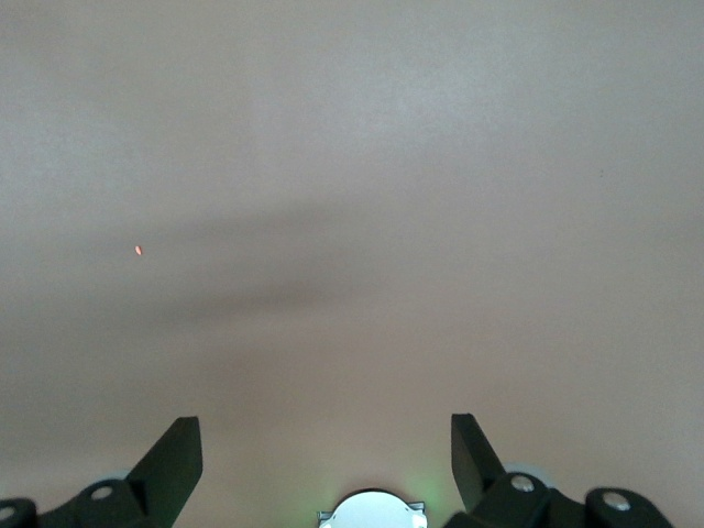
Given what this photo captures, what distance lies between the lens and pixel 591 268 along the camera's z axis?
630mm

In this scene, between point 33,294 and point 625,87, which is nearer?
point 625,87

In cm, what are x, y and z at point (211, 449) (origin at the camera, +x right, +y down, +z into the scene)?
(-24.1, 31.0, 71.3)

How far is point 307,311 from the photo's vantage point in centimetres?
64.7

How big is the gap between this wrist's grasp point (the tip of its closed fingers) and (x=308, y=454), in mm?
616

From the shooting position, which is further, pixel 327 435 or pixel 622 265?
pixel 327 435

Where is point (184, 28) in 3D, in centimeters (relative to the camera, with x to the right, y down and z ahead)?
(-21.8, -30.4, 54.0)

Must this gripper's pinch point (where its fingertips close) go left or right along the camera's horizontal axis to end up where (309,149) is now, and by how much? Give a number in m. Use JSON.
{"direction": "left", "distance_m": 0.051}

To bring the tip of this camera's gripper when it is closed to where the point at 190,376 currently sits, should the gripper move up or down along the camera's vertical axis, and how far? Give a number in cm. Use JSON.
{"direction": "down", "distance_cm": 11.7}

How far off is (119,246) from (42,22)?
298mm

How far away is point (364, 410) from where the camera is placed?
0.695m

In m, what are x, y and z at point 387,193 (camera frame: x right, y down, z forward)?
(0.046, -0.102, 0.599)

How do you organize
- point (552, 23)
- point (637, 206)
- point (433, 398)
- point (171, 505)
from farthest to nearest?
point (433, 398)
point (637, 206)
point (552, 23)
point (171, 505)

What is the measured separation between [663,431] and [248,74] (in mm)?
860

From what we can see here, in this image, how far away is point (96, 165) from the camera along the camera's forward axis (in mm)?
586

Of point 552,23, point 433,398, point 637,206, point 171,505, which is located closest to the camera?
point 171,505

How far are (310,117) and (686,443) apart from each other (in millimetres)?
812

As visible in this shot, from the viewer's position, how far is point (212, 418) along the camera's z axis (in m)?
0.698

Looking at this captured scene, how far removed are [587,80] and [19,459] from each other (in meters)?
1.061

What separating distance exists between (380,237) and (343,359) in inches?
7.98

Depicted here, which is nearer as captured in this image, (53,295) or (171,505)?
(171,505)

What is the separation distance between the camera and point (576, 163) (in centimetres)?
58.8

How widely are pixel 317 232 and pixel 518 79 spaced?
340 mm

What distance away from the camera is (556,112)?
57.0 centimetres

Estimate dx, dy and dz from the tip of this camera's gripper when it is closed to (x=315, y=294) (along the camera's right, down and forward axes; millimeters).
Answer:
(-49, -17, 476)

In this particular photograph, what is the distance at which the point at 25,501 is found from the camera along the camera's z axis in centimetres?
10.1

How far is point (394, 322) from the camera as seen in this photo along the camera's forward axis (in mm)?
653
